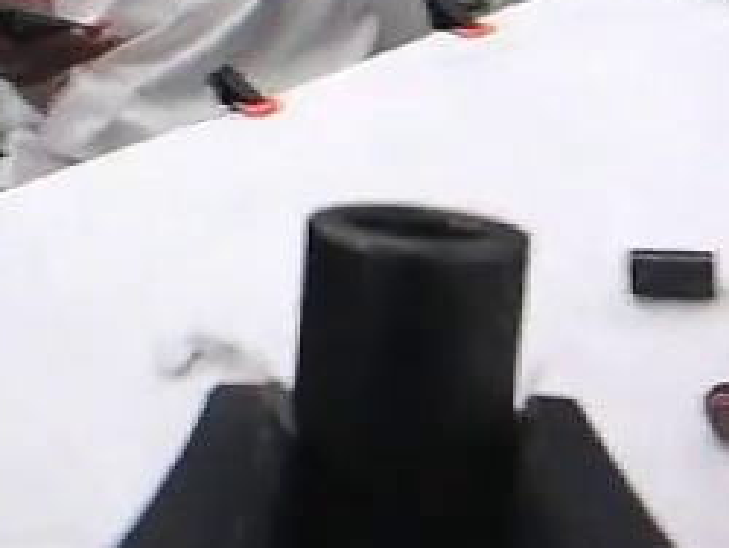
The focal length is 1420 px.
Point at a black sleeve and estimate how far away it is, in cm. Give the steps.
Position in the image: (409, 368)
Edge pixels: (296, 435), (517, 453)
Span in pixels = √((517 - 296)² + (453 - 435)²) = 222 px
True span ≈ 1.7 cm
Depth = focal length · true span / span in pixels = 1420 · 1.7 / 222 = 10.9 cm
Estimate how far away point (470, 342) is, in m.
0.108
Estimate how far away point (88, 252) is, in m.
0.644
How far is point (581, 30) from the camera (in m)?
0.796
